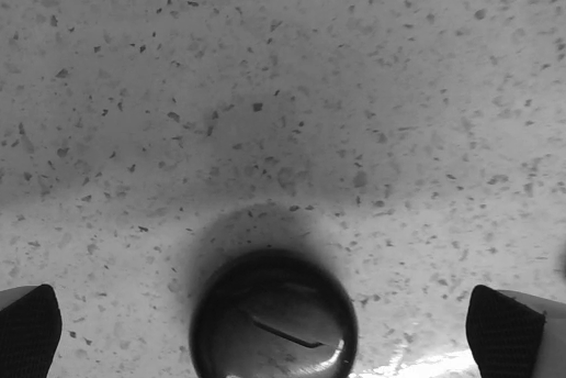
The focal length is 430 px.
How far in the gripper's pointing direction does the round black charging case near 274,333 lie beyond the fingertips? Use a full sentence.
The along-axis distance from the fingertips to the round black charging case near 274,333 works out to 1.4 cm.

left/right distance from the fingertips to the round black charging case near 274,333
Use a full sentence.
I need to move sideways to line up with the round black charging case near 274,333, and the move is 0.3 cm right.

